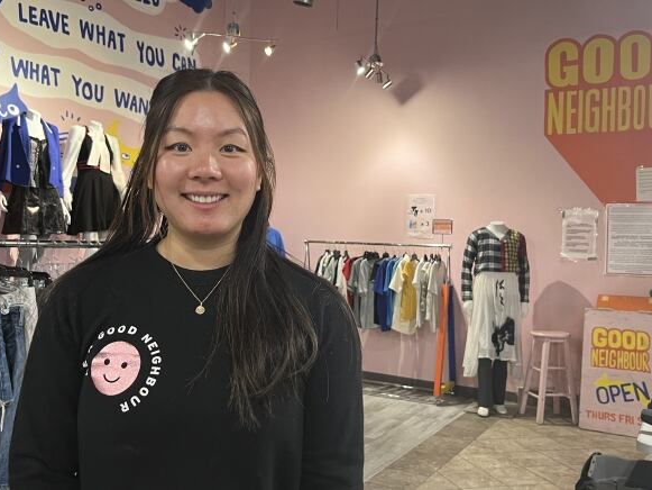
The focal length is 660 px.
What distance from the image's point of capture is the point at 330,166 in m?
6.64

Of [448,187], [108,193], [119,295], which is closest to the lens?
[119,295]

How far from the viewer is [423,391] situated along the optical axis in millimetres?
6044

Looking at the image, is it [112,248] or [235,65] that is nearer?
[112,248]

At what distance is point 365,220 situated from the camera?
6454 millimetres

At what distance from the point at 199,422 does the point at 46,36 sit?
4.88m

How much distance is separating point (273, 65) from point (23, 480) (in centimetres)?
638

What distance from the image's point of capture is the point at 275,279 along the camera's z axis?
1.15 meters

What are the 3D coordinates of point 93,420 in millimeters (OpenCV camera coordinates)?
(-356, 269, 1002)

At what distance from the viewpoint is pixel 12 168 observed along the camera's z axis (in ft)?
14.3

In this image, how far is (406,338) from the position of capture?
624 centimetres

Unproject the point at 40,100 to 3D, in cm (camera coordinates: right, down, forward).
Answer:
(-219, -111, 502)

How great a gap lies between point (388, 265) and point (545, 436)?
1.95m

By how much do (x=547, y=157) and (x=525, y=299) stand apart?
47.6 inches

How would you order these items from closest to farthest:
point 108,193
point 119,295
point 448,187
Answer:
point 119,295 → point 108,193 → point 448,187

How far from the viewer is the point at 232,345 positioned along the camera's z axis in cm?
104

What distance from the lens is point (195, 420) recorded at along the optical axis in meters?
0.99

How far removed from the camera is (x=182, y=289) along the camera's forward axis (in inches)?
42.8

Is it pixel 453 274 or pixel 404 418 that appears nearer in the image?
pixel 404 418

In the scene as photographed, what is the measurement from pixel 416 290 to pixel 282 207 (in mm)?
1856

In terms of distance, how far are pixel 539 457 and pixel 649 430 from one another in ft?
6.56

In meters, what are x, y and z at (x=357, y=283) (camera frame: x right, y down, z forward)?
(0.28, 0.35, 6.03)

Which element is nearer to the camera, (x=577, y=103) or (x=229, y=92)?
(x=229, y=92)
